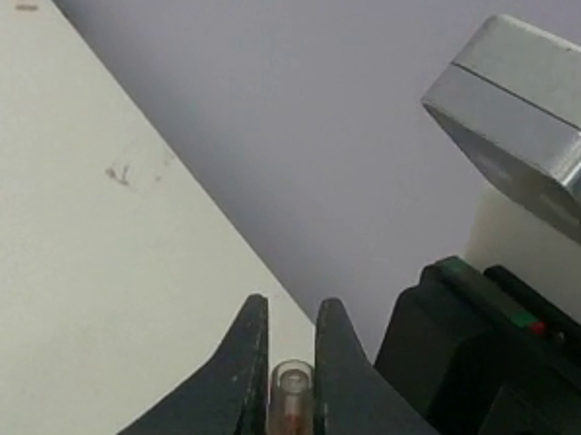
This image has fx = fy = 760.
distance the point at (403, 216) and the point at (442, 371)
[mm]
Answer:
approx. 587 mm
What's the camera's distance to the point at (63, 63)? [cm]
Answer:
approx. 75.3 cm
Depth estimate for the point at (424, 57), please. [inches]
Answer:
approx. 27.5 in
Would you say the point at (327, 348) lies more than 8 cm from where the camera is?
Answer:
yep
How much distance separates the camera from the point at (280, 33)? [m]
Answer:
approx. 0.774 m
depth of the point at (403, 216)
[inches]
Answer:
approx. 28.9 in
